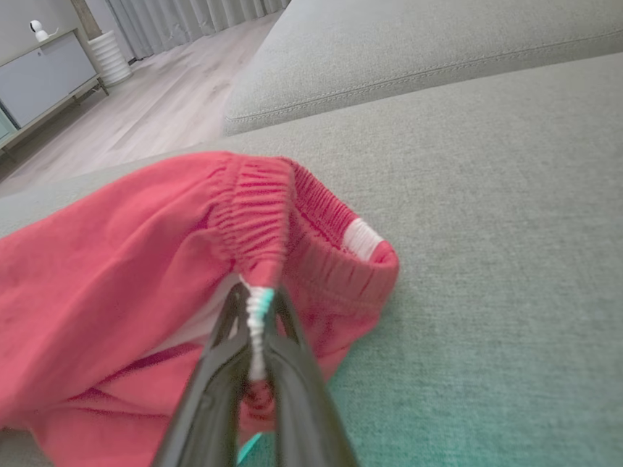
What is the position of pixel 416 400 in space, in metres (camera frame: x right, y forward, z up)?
(0.034, 0.117, -0.054)

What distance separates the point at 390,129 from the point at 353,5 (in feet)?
1.705

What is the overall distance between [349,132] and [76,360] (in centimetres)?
23.1

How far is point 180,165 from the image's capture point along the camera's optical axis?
0.368 feet

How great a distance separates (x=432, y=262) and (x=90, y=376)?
0.136 meters

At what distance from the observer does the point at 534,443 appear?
0.104 m

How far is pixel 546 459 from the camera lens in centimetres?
10.0

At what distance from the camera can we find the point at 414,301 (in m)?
0.145

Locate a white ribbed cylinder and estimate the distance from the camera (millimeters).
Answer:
[107,59], 2757 millimeters

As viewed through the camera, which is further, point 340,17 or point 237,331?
point 340,17

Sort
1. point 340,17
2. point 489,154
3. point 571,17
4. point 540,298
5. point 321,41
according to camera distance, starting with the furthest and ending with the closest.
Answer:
point 340,17 > point 321,41 > point 571,17 > point 489,154 > point 540,298

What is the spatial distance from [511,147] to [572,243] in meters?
0.076

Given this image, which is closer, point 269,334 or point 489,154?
point 269,334

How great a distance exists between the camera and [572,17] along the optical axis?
44.4 centimetres

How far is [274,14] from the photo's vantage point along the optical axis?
124.05 inches

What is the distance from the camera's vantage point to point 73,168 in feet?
5.228

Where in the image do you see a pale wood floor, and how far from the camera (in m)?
[166,111], 1.843 m

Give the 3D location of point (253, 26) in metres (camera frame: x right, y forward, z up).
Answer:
(-0.478, 3.014, 1.696)

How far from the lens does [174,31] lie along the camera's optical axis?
3371 millimetres
